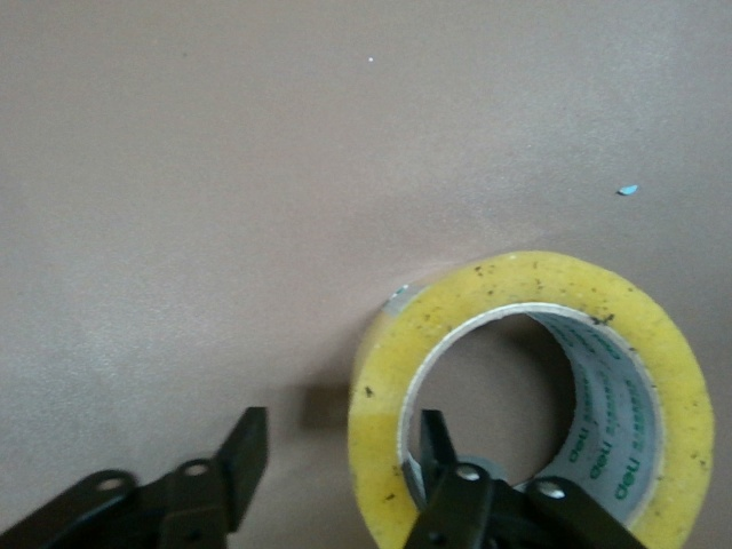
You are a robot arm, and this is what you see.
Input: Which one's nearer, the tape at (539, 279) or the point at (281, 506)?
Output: The tape at (539, 279).
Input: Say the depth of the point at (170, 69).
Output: 0.173 m.
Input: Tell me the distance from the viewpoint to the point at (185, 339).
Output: 0.172 m.
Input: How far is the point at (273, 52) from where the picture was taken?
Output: 0.175 m.
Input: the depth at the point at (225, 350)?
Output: 0.172 m.
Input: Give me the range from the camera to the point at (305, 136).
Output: 0.175 m.
